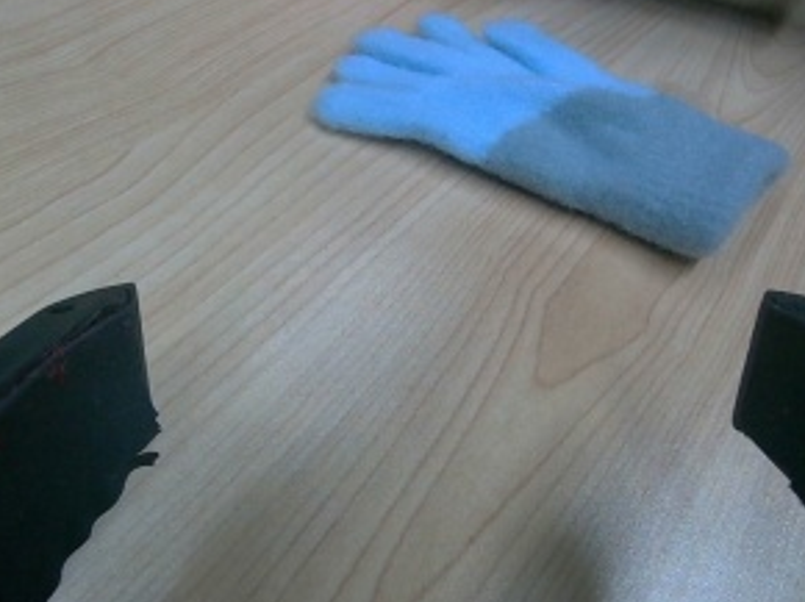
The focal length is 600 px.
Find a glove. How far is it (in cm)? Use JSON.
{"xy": [501, 101], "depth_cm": 17.5}
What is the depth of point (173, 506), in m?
0.109
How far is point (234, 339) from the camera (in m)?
0.133
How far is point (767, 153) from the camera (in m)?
0.163
